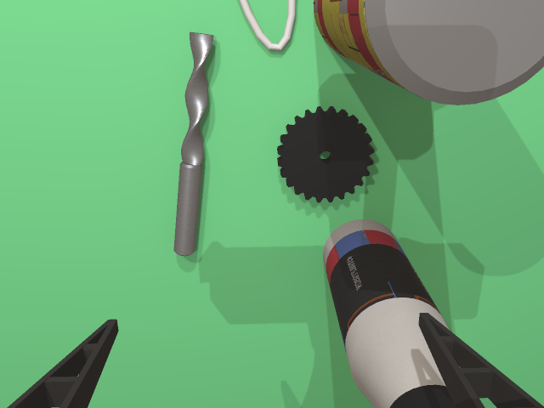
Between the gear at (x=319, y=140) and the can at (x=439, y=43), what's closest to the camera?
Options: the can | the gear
the can
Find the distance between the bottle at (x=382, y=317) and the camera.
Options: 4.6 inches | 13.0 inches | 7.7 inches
7.7 inches
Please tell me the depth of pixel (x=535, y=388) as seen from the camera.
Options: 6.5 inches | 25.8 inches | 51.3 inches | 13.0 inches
13.0 inches
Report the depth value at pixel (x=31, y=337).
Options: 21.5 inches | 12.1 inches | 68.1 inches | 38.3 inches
12.1 inches
